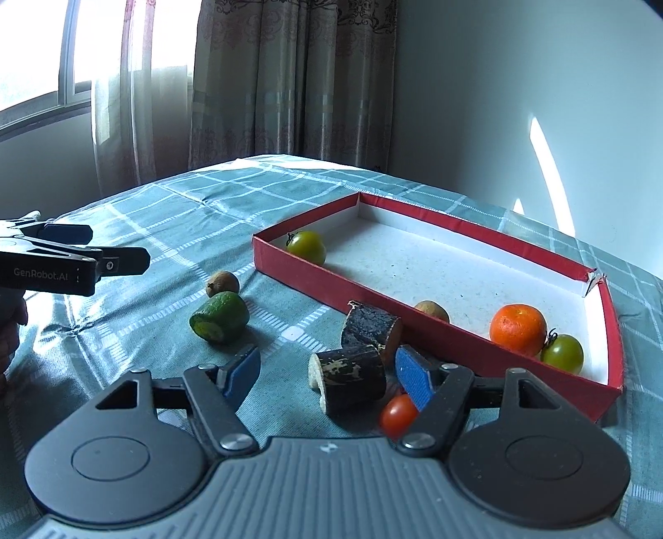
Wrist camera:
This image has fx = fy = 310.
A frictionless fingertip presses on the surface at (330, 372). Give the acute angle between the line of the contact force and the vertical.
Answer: 18 deg
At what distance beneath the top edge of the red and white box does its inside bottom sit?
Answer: 3 cm
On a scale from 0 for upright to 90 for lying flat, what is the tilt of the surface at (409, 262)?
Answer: 89 deg
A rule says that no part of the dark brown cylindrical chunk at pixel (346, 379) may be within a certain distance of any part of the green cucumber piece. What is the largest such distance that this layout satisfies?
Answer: 6 cm
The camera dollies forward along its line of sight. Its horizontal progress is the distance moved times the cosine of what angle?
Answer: 31 deg
